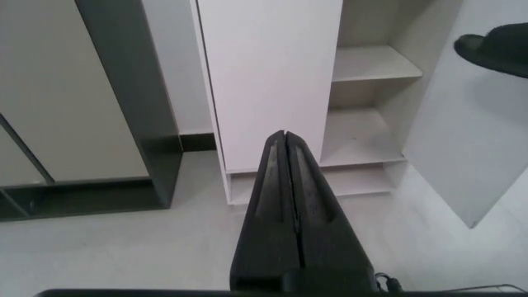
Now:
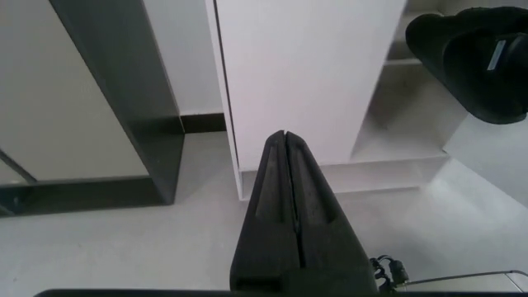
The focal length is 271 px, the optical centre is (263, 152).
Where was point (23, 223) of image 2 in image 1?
[35, 226]
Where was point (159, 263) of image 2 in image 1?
[153, 257]
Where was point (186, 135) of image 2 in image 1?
[184, 153]
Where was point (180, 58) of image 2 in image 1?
[180, 84]
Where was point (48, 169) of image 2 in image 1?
[65, 170]
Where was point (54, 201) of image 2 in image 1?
[65, 206]
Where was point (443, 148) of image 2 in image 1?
[402, 151]
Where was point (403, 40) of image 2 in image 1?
[356, 64]
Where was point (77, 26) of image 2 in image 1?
[104, 49]
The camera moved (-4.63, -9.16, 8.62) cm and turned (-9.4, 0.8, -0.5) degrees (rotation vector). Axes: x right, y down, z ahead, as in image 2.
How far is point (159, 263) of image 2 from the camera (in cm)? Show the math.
Match in image 1: (153, 257)
Lens distortion: small
Without the rotation = (153, 257) rotated by (9.4, -0.8, 0.5) degrees = (153, 208)
Parallax in y = 208 - 263 = -55 px
Pixels from centre = 208 - 152 = 56 px
Depth = (focal length * move down - pixels from centre * move ahead) / parallax = (271 * (-9.16) - 56 * 8.62) / (-55) = (-2482.36 - 482.72) / (-55) = -2965.08 / (-55) = 53.9 cm
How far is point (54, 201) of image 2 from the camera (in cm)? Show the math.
Match in image 1: (65, 206)
Lens distortion: small
Without the rotation = (65, 206) rotated by (9.4, -0.8, 0.5) degrees = (63, 159)
Parallax in y = 159 - 201 = -42 px
Pixels from centre = 159 - 152 = 7 px
Depth = (focal length * move down - pixels from centre * move ahead) / parallax = (271 * (-9.16) - 7 * 8.62) / (-42) = (-2482.36 - 60.34) / (-42) = -2542.7 / (-42) = 60.5 cm
